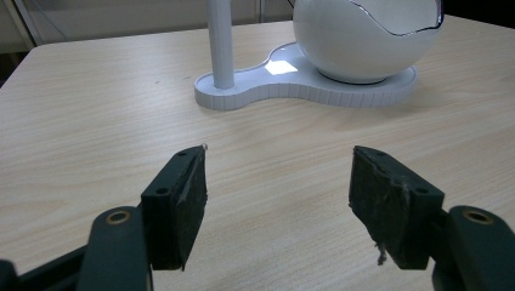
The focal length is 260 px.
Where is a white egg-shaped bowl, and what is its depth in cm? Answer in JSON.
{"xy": [363, 38], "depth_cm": 21.1}
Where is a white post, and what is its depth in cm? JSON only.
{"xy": [220, 36], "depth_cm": 22.4}
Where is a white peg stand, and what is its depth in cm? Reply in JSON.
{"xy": [284, 78], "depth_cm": 27.0}
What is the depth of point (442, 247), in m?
0.064
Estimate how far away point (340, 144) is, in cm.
20.6
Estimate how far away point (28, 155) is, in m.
0.188
